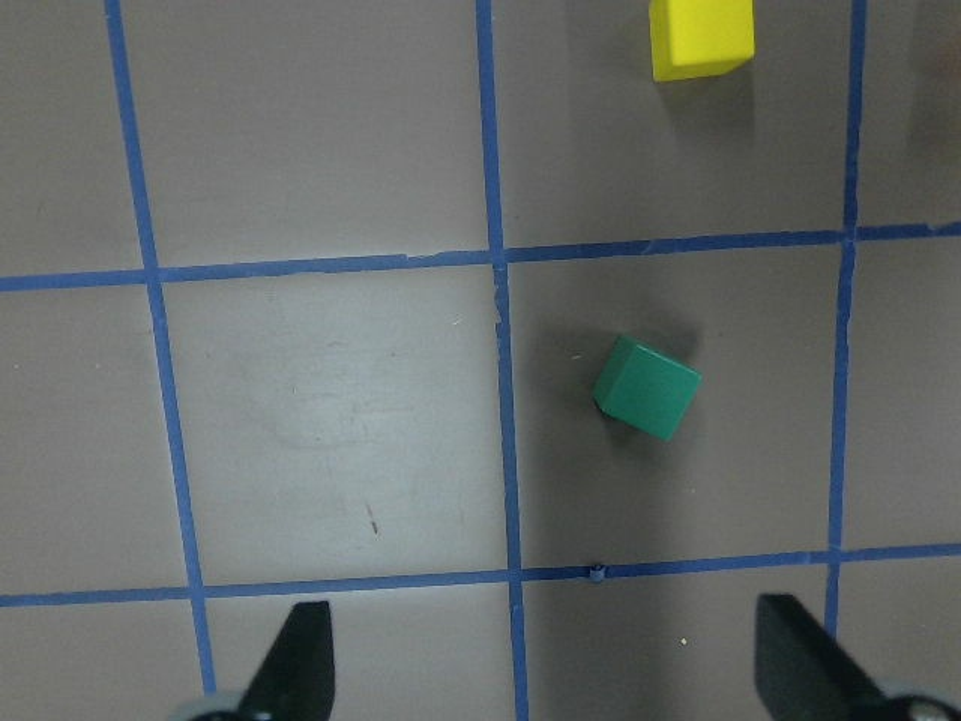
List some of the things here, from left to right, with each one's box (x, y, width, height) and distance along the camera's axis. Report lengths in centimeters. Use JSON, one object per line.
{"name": "green cube", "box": [593, 335, 108, 105], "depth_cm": 44.5}
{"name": "yellow cube", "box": [650, 0, 105, 81], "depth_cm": 40.7}

